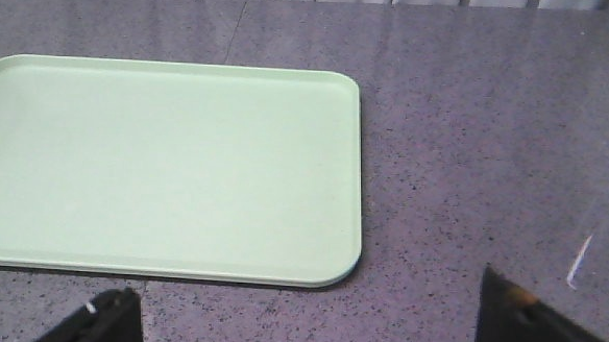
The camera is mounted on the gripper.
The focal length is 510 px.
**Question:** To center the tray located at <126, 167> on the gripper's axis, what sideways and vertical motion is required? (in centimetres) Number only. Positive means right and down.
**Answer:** [-14.3, 6.5]

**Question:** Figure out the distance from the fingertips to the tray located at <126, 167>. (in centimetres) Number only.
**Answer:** 33.6

